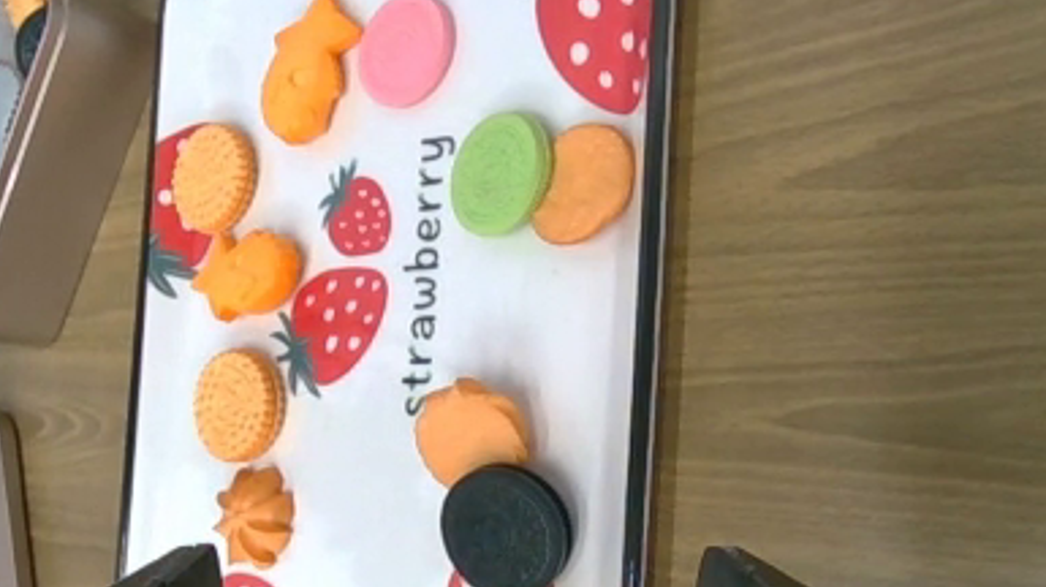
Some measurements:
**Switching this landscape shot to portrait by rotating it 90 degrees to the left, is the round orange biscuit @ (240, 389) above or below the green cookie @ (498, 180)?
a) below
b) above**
a) below

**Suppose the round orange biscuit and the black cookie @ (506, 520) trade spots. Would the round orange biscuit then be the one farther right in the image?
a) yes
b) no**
a) yes

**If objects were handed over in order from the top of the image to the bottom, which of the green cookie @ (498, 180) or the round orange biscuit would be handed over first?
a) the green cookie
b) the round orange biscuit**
a) the green cookie

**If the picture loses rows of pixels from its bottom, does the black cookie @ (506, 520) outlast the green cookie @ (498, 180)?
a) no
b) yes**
a) no

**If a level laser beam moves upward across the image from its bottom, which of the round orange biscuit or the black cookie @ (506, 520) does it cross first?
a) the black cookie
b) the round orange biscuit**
a) the black cookie

